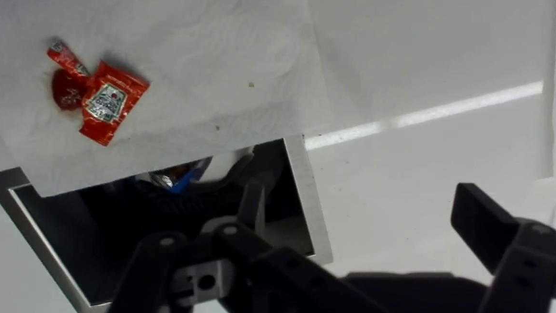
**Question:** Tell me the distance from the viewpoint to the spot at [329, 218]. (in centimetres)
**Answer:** approximately 36.1 centimetres

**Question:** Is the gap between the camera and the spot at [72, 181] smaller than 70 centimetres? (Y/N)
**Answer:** Y

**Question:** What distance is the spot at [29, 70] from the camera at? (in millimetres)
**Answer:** approximately 288 millimetres

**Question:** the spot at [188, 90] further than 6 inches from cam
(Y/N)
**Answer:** Y

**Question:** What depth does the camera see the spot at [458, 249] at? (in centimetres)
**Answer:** approximately 38.6 centimetres

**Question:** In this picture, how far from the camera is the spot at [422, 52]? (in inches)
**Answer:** approximately 11.5 inches

